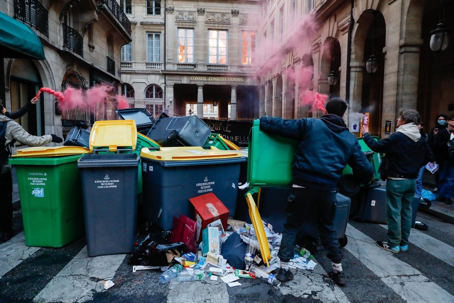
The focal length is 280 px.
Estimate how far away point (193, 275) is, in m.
2.844
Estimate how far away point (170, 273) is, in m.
2.889
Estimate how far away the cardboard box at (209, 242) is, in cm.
321.1
